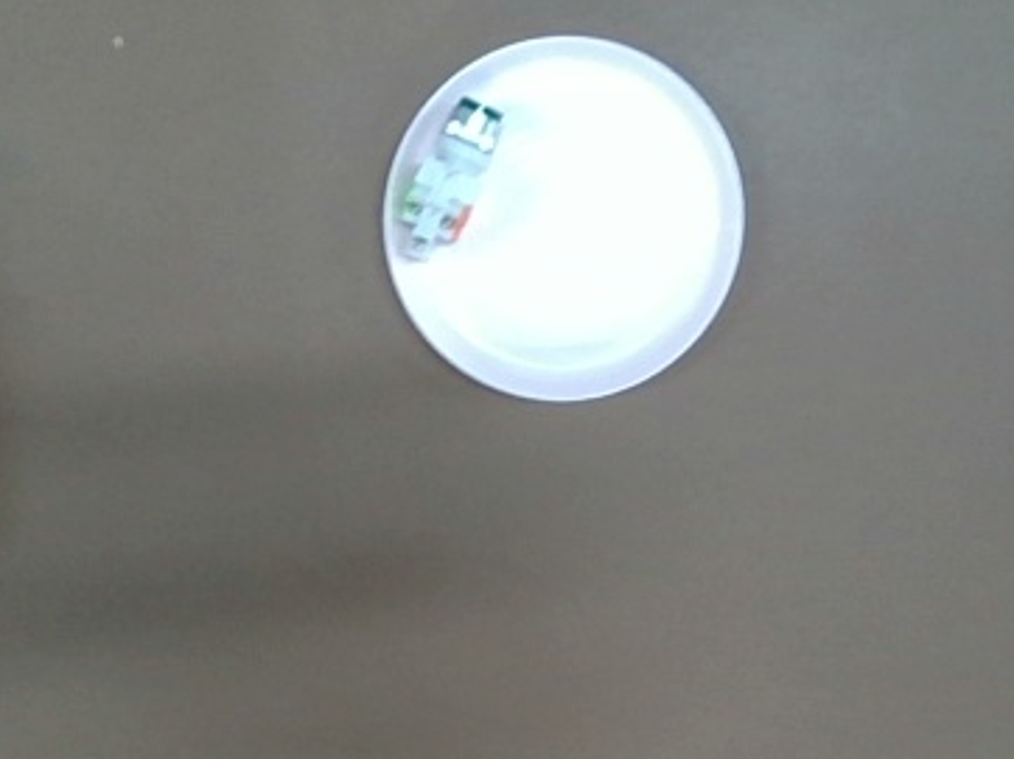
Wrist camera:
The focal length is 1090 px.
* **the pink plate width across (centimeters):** 19
